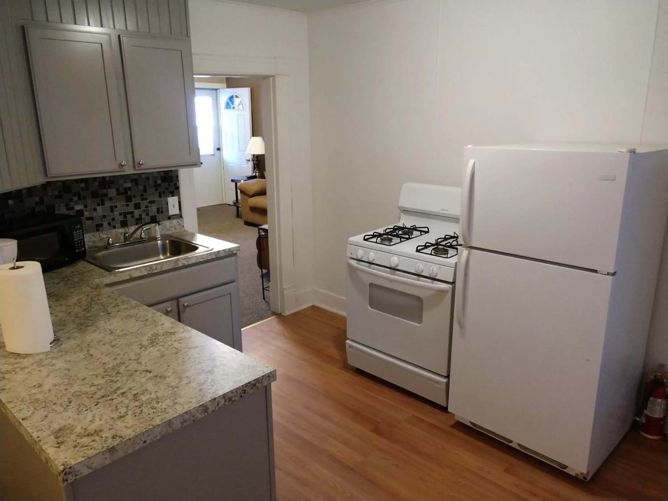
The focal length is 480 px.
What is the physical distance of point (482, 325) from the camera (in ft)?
7.93

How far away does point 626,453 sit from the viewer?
8.03 feet

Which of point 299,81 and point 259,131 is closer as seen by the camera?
point 299,81

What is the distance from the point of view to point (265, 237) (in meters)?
4.70

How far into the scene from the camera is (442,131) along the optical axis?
126 inches

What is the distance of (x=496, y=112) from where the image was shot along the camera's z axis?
2.91 meters

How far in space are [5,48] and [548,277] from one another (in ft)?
8.50

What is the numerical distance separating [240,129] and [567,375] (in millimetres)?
7452

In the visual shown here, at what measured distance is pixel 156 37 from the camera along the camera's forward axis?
2.65 meters

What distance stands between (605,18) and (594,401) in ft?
6.16

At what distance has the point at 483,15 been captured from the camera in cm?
285

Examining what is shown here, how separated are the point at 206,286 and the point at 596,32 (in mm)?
2518

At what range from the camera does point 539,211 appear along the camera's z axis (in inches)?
83.6

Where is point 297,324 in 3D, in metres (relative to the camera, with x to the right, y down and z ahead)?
(-0.31, 0.63, 4.01)

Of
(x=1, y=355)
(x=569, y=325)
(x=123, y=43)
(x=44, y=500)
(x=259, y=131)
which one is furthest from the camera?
(x=259, y=131)

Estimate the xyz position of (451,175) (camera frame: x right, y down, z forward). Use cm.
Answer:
(79, -50, 320)

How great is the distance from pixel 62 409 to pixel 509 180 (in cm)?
194

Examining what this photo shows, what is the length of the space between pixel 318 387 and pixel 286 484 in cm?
86

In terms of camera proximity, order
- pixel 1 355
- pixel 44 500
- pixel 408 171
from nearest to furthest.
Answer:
pixel 44 500 < pixel 1 355 < pixel 408 171

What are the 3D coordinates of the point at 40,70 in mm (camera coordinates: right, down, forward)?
(-1385, -850, 2254)

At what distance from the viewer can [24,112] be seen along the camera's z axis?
2211 millimetres

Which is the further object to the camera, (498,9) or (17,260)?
(498,9)

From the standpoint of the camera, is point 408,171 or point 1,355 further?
point 408,171
